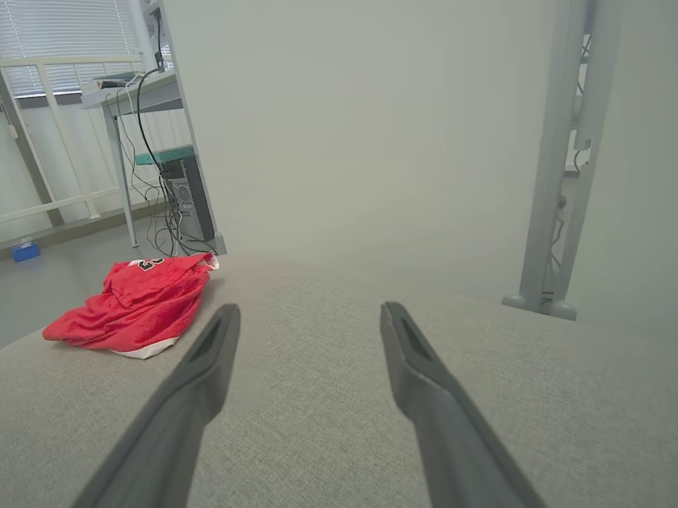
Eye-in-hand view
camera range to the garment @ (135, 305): 37.5 cm
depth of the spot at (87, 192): 194.2 cm
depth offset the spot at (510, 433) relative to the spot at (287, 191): -67.3 cm
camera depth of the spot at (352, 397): 27.1 cm
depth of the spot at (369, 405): 26.2 cm
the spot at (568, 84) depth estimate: 51.3 cm
